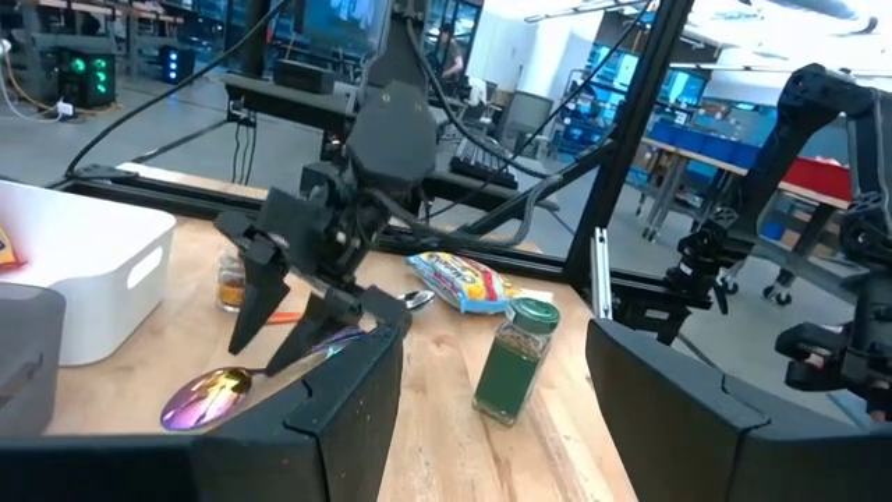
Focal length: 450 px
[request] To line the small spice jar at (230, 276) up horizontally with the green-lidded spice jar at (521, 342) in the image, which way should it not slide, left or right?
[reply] left
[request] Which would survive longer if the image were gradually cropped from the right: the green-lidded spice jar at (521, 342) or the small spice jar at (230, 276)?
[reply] the small spice jar
